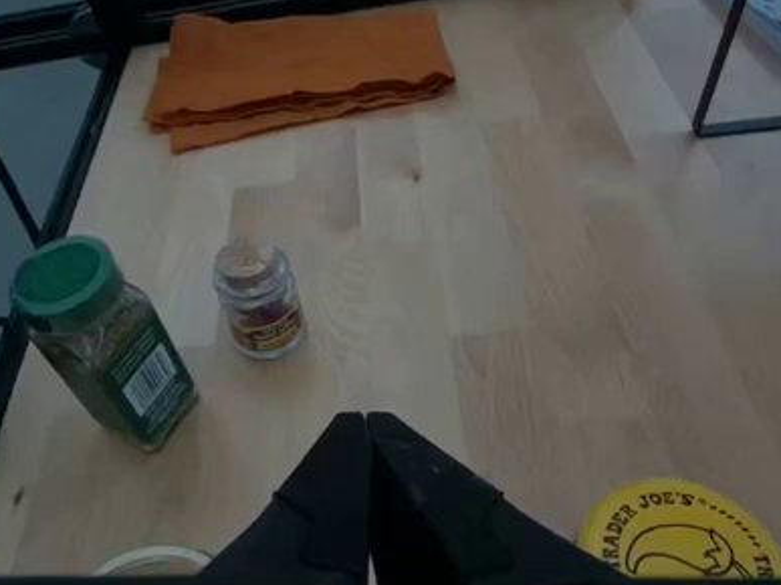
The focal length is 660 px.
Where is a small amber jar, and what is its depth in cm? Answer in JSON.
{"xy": [257, 299], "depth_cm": 32.6}
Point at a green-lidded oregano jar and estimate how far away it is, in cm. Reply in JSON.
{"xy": [101, 345], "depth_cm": 27.6}
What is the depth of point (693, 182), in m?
0.387
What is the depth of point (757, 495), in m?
0.270
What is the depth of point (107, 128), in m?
0.536
